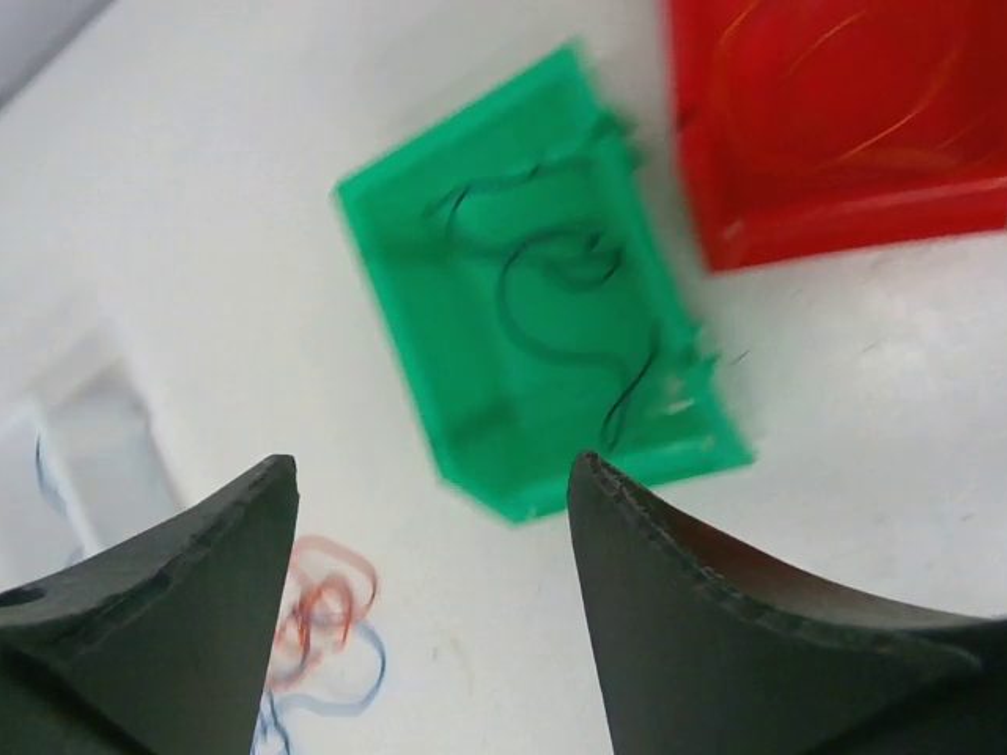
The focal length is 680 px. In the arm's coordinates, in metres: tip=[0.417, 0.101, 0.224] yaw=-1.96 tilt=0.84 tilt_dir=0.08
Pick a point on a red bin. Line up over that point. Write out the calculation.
Red bin: at (889, 118)
Spot straight below the gripper: (629, 363)
Offset right in the image ≈ 0.100 m
Offset up in the image ≈ 0.105 m
Image right, in the arm's axes = (cos(yaw), sin(yaw)) = (cos(-1.96), sin(-1.96)) = (-0.379, -0.925)
Image up, in the arm's axes = (-sin(yaw), cos(yaw)) = (0.925, -0.379)
Move = offset right · image right + offset up · image up = 0.100 · (-0.379, -0.925) + 0.105 · (0.925, -0.379) = (0.059, -0.132) m
Goal = tip + move = (0.417, 0.101) + (0.059, -0.132) = (0.476, -0.031) m
Distance to move = √(0.059² + (-0.132)²) = 0.145 m
Lined up before the move (within 0.02 m)? 0.145 ≥ 0.02, so no
